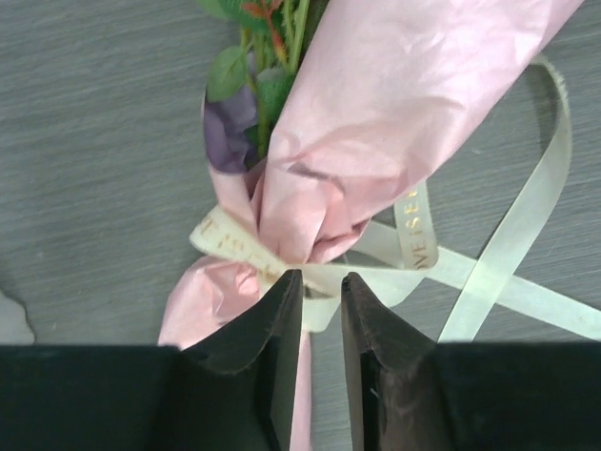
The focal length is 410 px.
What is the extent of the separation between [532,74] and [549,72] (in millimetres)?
10

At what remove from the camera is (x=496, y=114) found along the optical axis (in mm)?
253

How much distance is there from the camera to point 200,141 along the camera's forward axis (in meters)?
0.267

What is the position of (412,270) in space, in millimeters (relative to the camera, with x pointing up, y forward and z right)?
(-28, 257, 72)

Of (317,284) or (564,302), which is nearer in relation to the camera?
(317,284)

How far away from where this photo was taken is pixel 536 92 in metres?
0.249

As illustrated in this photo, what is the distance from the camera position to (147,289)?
291mm

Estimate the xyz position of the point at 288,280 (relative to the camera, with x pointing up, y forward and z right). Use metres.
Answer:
(-0.018, 0.132, -0.004)

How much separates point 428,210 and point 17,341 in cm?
28.7

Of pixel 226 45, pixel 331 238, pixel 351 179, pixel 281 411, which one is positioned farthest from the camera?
pixel 226 45

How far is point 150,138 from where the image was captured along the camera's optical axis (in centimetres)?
26.8

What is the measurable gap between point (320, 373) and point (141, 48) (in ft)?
0.807

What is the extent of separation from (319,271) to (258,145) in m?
0.079

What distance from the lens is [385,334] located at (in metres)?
0.087

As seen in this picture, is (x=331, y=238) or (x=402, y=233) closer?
(x=331, y=238)

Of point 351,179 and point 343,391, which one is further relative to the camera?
point 343,391

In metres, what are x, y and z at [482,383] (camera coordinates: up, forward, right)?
(-0.012, 0.031, 0.014)

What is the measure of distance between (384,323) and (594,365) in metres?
0.063

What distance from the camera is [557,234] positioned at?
268mm

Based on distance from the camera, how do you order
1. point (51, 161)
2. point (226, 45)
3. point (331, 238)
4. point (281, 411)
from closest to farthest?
1. point (281, 411)
2. point (331, 238)
3. point (226, 45)
4. point (51, 161)

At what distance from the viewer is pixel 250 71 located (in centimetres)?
21.9

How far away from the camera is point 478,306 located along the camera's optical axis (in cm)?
28.1

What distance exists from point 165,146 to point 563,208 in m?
0.265
